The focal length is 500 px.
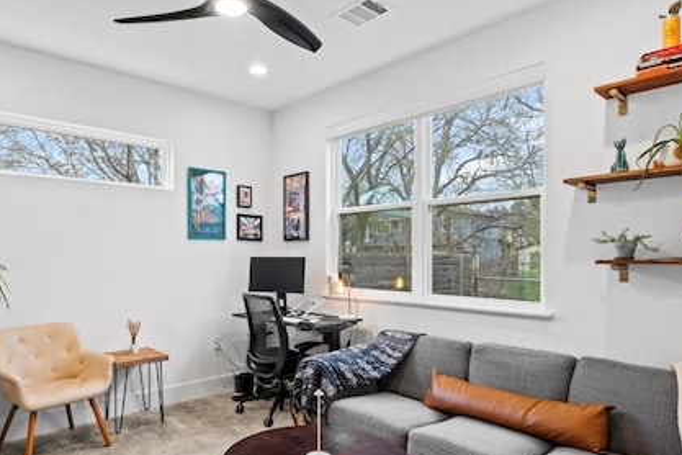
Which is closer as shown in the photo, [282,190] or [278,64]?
[278,64]

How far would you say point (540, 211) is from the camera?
3.30 m

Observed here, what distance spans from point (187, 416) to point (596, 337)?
117 inches

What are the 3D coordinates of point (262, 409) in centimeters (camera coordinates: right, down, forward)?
(-68, 157, 410)

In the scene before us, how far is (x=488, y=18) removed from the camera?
343 cm

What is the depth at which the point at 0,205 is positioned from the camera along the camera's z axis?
330 cm

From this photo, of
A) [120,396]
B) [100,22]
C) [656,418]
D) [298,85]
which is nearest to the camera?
[656,418]

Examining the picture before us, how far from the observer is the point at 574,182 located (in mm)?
2984

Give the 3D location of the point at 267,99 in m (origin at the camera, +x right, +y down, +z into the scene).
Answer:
(-0.73, -1.22, 4.82)

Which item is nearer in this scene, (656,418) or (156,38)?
(656,418)

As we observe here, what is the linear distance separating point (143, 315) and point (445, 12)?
10.5 feet

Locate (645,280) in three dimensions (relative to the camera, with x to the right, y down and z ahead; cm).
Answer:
(159, 29, 281)

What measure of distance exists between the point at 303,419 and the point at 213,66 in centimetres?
281

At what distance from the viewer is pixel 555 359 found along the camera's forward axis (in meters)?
2.86

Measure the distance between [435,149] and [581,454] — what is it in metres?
2.31

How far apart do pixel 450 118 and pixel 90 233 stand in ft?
9.53

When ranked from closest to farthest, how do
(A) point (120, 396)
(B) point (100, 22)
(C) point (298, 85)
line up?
1. (B) point (100, 22)
2. (A) point (120, 396)
3. (C) point (298, 85)

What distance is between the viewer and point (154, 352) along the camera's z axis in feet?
12.6

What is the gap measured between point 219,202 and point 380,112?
5.56ft

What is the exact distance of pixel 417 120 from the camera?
3996 mm

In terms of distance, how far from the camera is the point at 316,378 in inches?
119

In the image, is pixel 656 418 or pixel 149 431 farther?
pixel 149 431

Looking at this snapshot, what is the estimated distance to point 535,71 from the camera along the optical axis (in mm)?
3302
